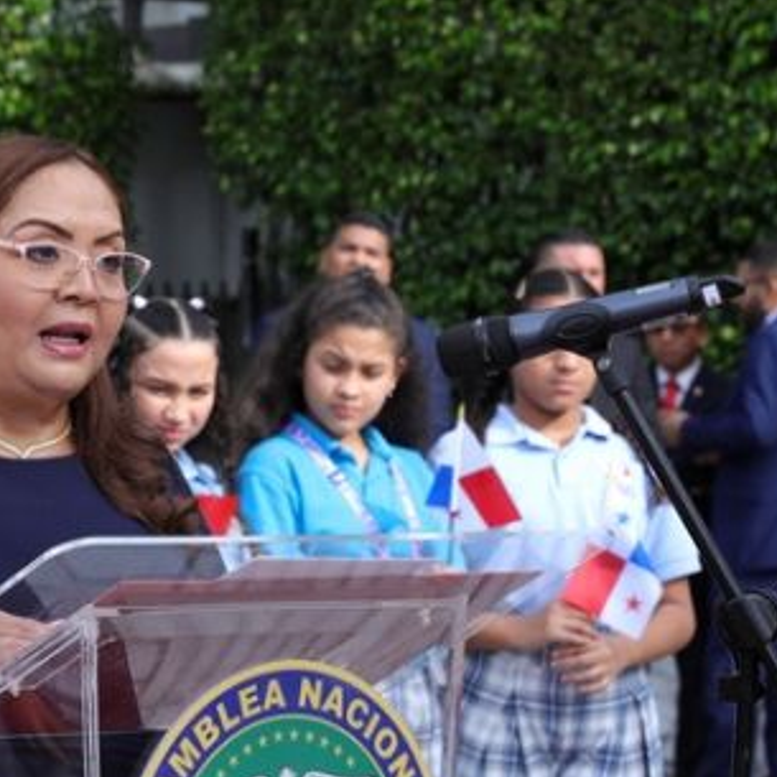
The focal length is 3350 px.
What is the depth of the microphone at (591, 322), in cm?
434.4
